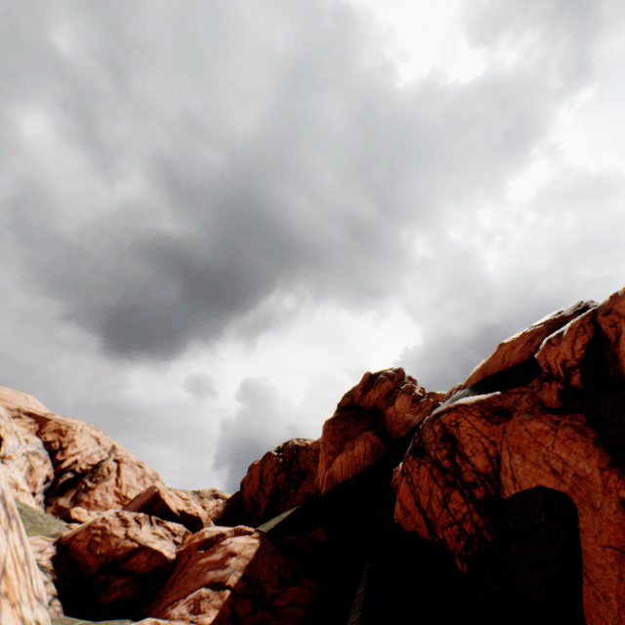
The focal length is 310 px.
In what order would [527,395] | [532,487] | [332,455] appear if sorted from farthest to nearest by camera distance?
1. [332,455]
2. [527,395]
3. [532,487]

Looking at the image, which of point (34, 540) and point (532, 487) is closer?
point (532, 487)

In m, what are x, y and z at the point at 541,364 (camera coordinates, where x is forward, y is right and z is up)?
(10.34, 7.57, -1.73)

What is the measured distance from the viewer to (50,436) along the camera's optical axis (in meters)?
51.2

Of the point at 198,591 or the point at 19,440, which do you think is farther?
the point at 19,440

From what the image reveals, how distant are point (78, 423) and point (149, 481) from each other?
18.6 m

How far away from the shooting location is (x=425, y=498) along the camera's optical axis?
10.8 meters

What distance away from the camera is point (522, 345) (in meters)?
13.3

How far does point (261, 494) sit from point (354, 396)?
74.6 feet

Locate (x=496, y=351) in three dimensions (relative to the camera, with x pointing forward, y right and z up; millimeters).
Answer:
(14180, 8353, -1750)

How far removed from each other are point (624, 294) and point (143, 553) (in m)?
23.7

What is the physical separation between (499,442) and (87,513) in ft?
184

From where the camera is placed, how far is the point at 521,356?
13.0m

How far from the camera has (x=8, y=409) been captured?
51312mm

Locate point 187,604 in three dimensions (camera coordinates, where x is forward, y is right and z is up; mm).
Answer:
(12664, -5046, -11853)

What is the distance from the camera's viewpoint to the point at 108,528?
1772cm

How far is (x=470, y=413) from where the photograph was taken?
11102 millimetres

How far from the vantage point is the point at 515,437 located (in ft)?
30.9

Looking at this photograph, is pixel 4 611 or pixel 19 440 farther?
pixel 19 440

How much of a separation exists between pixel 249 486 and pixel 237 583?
34.7 m

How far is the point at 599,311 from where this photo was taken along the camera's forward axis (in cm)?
908

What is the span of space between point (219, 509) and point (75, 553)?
1128 inches

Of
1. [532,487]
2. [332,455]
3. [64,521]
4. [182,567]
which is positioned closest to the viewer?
[532,487]
